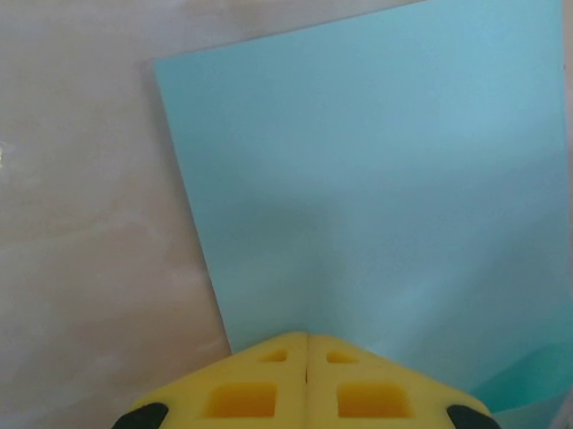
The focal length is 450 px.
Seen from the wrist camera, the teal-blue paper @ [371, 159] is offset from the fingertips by 13 mm right.
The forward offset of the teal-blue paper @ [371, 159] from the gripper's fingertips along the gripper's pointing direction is 16 mm.
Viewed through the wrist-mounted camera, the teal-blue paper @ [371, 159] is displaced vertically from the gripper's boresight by 38 mm up.
